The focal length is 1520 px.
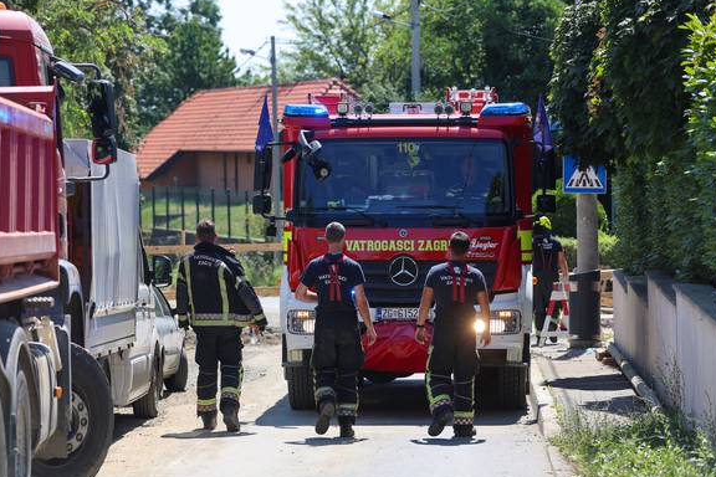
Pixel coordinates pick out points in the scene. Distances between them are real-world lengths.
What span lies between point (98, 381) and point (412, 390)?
7.98m

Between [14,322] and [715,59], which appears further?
[715,59]

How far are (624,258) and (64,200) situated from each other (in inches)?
394

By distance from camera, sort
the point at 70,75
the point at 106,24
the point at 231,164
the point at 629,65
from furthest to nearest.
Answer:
the point at 231,164 → the point at 106,24 → the point at 629,65 → the point at 70,75

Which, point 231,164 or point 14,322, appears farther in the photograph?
point 231,164

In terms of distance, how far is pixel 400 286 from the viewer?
14.9 m

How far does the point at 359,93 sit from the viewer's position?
61.9 meters

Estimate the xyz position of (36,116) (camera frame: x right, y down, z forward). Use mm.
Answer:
(-1911, -728, 9057)

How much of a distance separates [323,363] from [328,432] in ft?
2.82

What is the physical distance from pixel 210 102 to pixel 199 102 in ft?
4.27

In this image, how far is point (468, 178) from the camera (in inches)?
599

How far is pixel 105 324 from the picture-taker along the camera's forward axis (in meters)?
12.7

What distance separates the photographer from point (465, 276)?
513 inches

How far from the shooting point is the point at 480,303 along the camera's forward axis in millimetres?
13057

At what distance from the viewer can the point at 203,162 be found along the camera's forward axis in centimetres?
6916

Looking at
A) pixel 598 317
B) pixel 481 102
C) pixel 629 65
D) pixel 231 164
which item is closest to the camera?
pixel 629 65

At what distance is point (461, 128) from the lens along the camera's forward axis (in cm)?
1546

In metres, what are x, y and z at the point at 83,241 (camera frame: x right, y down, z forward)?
(-2.25, 0.03, 12.48)

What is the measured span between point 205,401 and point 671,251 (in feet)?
16.2

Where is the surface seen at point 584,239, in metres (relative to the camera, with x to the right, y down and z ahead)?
(3.17, 0.01, 21.22)

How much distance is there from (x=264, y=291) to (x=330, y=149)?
1871cm

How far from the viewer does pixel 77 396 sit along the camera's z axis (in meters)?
10.7

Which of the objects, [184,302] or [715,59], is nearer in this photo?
[715,59]
